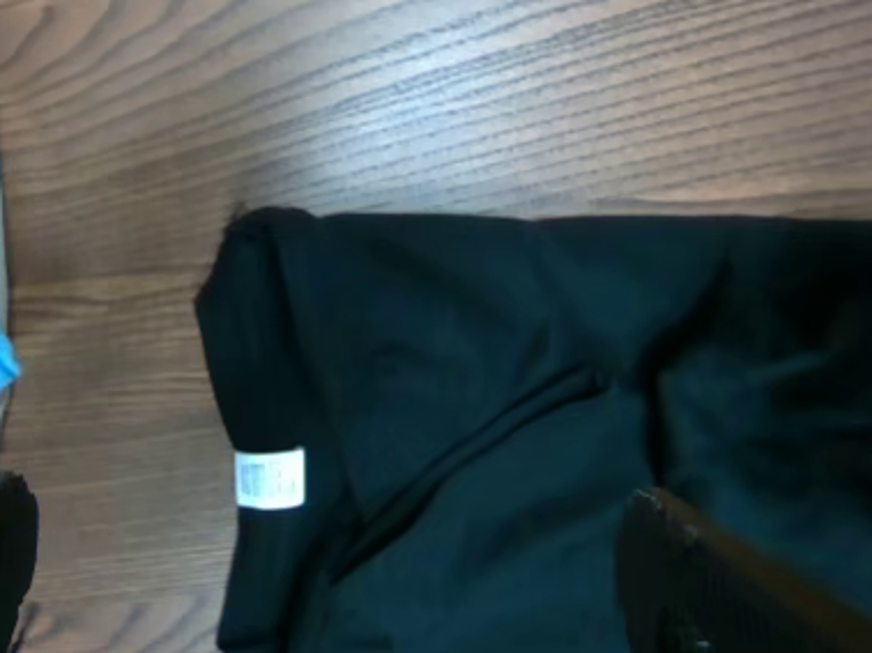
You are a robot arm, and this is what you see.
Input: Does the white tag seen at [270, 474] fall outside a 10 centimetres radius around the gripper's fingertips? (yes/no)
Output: Yes.
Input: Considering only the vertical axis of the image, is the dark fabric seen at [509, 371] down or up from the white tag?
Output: Up.
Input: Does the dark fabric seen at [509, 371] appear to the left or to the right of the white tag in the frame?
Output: Right.
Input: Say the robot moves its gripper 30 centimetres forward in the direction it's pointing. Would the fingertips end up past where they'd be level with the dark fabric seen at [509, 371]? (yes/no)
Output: Yes.
